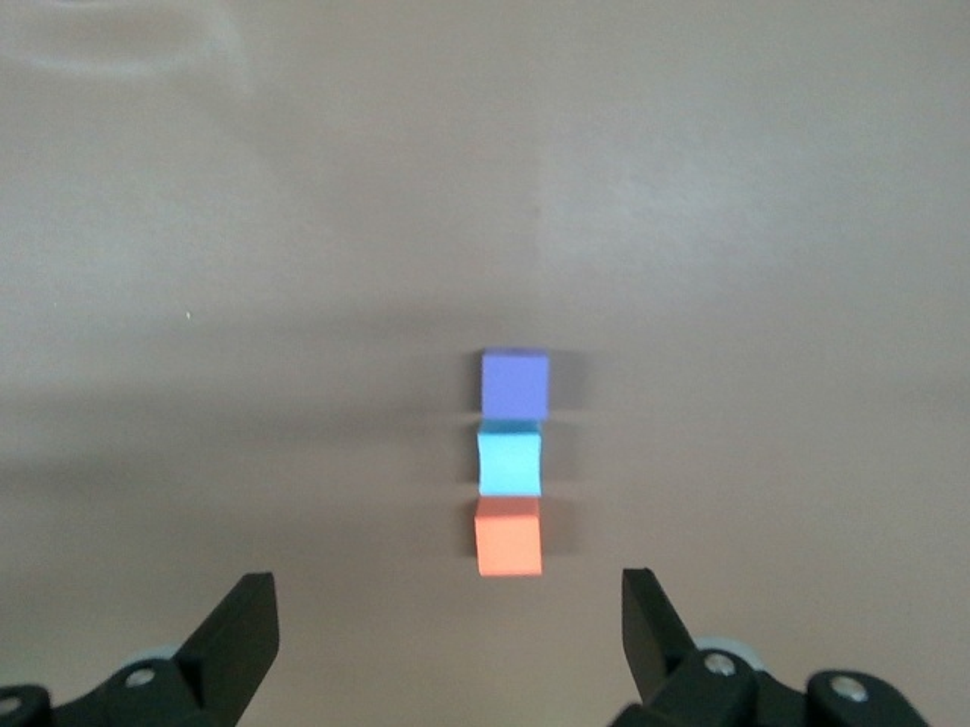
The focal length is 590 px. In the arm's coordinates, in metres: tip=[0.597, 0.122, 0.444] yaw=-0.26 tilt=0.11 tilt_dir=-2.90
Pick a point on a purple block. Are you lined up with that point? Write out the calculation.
Purple block: at (513, 371)
Where the gripper would land: (514, 358)
Error right in the picture ≈ -0.001 m
Error up in the picture ≈ -0.013 m
Picture right, in the arm's axes = (cos(yaw), sin(yaw)) = (cos(-0.26), sin(-0.26)) = (0.966, -0.257)
Picture up, in the arm's axes = (-sin(yaw), cos(yaw)) = (0.257, 0.966)
Move = error right × picture right + error up × picture up = -0.001 × (0.966, -0.257) + (-0.013) × (0.257, 0.966) = (-0.004, -0.012) m
New position = tip + move = (0.597, 0.122) + (-0.004, -0.012) = (0.593, 0.110) m
Distance to move = √((-0.004)² + (-0.012)²) = 0.013 m
Lined up (within 0.02 m)? 0.013 < 0.02, so yes
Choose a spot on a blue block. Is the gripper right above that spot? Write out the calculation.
Blue block: at (510, 446)
Where the gripper would land: (514, 358)
Error right in the picture ≈ -0.005 m
Error up in the picture ≈ -0.087 m
Picture right, in the arm's axes = (cos(yaw), sin(yaw)) = (cos(-0.26), sin(-0.26)) = (0.966, -0.257)
Picture up, in the arm's axes = (-sin(yaw), cos(yaw)) = (0.257, 0.966)
Move = error right × picture right + error up × picture up = -0.005 × (0.966, -0.257) + (-0.087) × (0.257, 0.966) = (-0.027, -0.083) m
New position = tip + move = (0.597, 0.122) + (-0.027, -0.083) = (0.570, 0.039) m
Distance to move = √((-0.027)² + (-0.083)²) = 0.087 m
Lined up (within 0.02 m)? 0.087 ≥ 0.02, so no
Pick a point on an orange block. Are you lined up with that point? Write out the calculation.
Orange block: at (506, 521)
Where the gripper would land: (514, 358)
Error right in the picture ≈ -0.008 m
Error up in the picture ≈ -0.164 m
Picture right, in the arm's axes = (cos(yaw), sin(yaw)) = (cos(-0.26), sin(-0.26)) = (0.966, -0.257)
Picture up, in the arm's axes = (-sin(yaw), cos(yaw)) = (0.257, 0.966)
Move = error right × picture right + error up × picture up = -0.008 × (0.966, -0.257) + (-0.164) × (0.257, 0.966) = (-0.050, -0.156) m
New position = tip + move = (0.597, 0.122) + (-0.050, -0.156) = (0.547, -0.034) m
Distance to move = √((-0.050)² + (-0.156)²) = 0.164 m
Lined up (within 0.02 m)? 0.164 ≥ 0.02, so no
